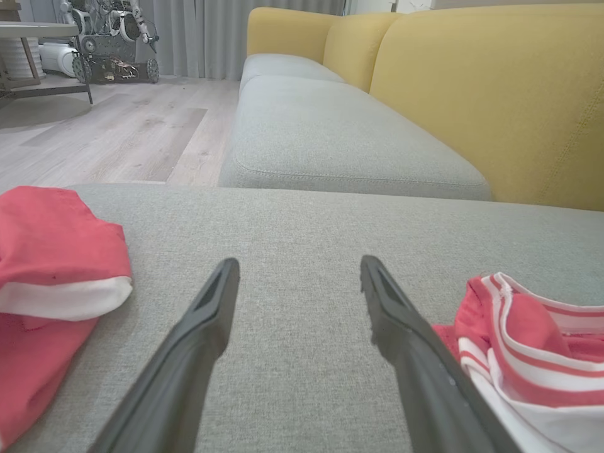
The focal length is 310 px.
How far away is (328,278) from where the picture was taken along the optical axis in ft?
0.824

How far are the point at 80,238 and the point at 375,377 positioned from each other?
22.4 cm

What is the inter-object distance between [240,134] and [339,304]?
562mm

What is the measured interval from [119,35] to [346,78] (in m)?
2.152

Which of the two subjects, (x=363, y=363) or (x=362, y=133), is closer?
(x=363, y=363)

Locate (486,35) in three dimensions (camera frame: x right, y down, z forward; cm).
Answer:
(44.9, -46.7, 75.2)

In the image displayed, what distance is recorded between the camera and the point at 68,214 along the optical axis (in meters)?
0.241

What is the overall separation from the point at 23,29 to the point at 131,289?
80.52 inches

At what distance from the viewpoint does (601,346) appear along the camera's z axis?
18.5 centimetres

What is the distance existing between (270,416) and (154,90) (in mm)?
2969

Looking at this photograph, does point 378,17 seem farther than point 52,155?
Yes

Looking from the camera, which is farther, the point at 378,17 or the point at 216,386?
the point at 378,17

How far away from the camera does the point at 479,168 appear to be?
2.389ft

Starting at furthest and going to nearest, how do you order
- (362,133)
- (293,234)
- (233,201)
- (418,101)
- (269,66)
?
(269,66) → (418,101) → (362,133) → (233,201) → (293,234)

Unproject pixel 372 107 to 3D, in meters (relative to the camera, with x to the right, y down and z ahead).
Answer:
(0.222, -0.375, 0.986)

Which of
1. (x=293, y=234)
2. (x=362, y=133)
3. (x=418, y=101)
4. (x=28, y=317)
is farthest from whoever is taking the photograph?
(x=418, y=101)

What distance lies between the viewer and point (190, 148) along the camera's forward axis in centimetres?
153.1

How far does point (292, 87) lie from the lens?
3.764 feet

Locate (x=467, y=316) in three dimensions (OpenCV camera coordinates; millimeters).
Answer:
(97, 53, 178)

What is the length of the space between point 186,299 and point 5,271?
10.6 centimetres

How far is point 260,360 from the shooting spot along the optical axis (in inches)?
7.28

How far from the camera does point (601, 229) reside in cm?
39.8

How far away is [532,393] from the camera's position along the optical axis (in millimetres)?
135
